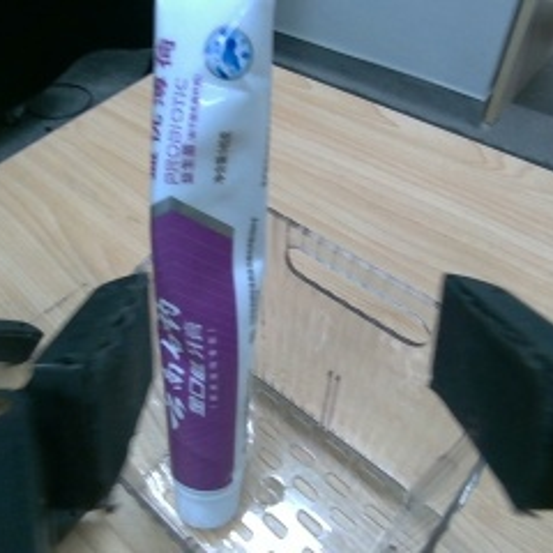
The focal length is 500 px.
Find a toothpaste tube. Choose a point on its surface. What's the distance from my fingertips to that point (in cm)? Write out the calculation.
Where the fingertips would meet: pixel (292, 305), depth ≈ 11.2 cm
Toothpaste tube: pixel (210, 286), depth ≈ 15.8 cm
Ahead = object depth - fingertip depth = 15.8 - 11.2 = 4.6 cm
Right of the fingertips ≈ -2.2 cm
Down from the fingertips ≈ -0.3 cm
Distance = √(ahead² + right² + down²) = √(4.6² + (-2.2)² + (-0.3)²) = 5.1 cm
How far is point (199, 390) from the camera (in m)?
0.173
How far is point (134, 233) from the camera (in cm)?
32.5
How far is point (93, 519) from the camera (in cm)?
22.5
